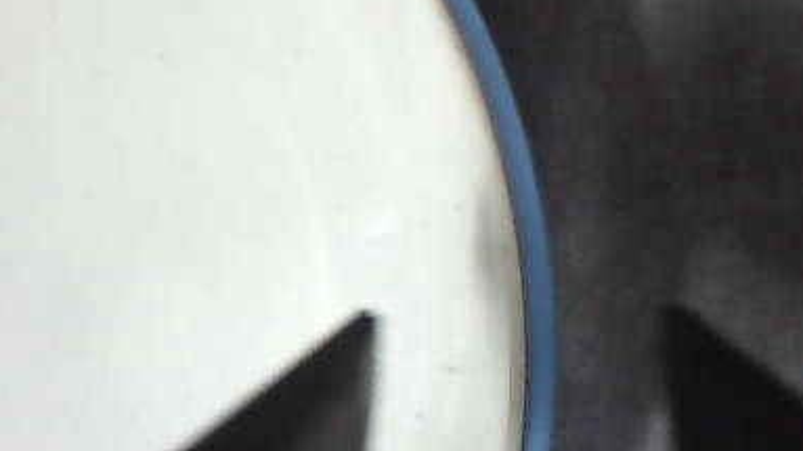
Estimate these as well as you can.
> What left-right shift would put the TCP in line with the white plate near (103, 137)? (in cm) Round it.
7 cm left
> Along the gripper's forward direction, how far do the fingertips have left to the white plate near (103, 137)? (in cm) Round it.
about 5 cm
